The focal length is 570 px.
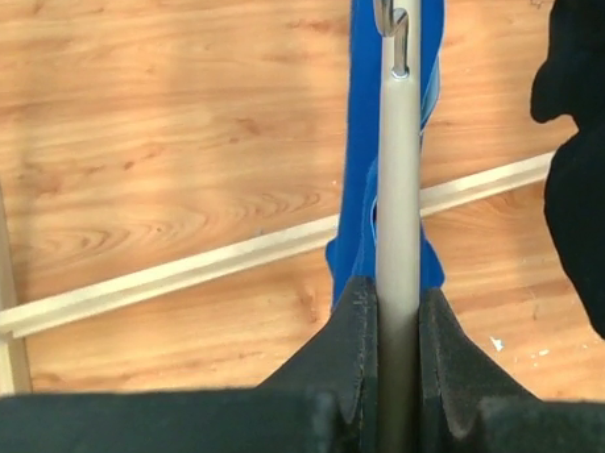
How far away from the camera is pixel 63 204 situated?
54.5 cm

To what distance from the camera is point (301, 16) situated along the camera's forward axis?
591mm

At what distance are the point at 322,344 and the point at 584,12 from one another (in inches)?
8.02

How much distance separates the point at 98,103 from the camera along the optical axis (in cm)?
57.5

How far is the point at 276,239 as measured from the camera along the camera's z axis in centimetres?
48.0

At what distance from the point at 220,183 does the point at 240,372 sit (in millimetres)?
169

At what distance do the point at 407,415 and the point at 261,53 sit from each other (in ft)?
1.710

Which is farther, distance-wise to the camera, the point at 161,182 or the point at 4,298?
the point at 161,182

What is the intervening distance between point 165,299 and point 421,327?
1.396 ft

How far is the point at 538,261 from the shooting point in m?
0.492

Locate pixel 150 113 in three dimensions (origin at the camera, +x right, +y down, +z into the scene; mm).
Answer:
(-138, -106, 567)

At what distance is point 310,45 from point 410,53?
1.507 ft

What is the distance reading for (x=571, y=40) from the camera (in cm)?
23.8

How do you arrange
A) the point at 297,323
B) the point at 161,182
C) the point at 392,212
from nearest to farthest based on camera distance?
1. the point at 392,212
2. the point at 297,323
3. the point at 161,182

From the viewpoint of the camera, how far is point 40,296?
1.705ft

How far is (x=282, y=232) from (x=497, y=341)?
8.14 inches

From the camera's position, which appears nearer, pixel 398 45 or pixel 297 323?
pixel 398 45

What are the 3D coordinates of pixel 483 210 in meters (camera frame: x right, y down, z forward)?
(0.168, -0.015, 0.512)

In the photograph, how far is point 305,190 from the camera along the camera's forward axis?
1.745 feet

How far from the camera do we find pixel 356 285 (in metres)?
0.131

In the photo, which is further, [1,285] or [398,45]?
[1,285]

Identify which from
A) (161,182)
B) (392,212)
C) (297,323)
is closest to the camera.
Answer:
(392,212)

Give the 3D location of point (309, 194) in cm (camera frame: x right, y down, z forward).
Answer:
(0.8, -3.0, 53.1)
